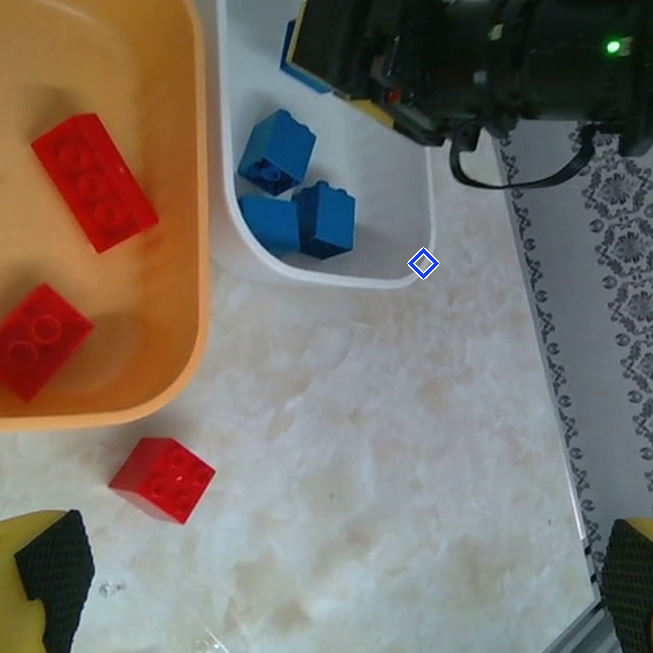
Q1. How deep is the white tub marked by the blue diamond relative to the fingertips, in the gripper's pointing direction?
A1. Approximately 31.4 centimeters.

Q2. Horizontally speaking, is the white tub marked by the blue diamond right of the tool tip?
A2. Yes.

